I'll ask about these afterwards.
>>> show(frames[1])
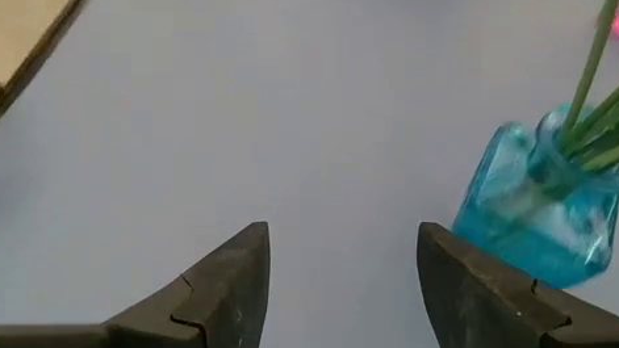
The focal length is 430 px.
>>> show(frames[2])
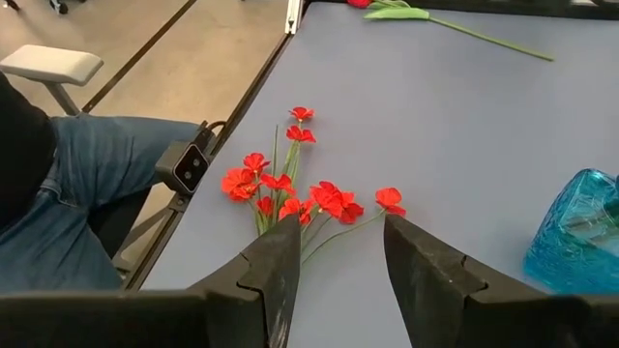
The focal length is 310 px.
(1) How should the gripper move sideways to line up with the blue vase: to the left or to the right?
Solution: right
